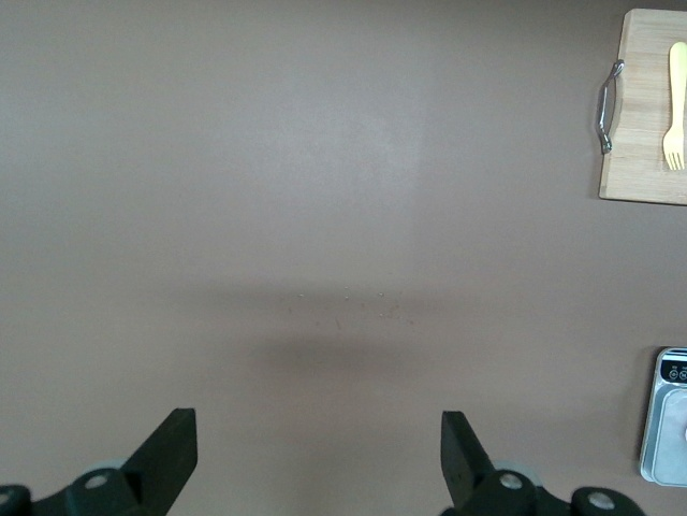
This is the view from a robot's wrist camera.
The range from the camera to point 652,476 is 59 centimetres.
The distance separating point 167,318 and point 345,350 is roughly 25 centimetres.
Going straight from point 201,238 to point 113,303 covers 16 centimetres.
From the lens, point 86,25 is about 53 centimetres away.
The z-distance from the camera to point 345,350 is 59 centimetres.
Point 167,318 sits 58 centimetres from the camera.
Point 201,238 sits 57 centimetres from the camera.
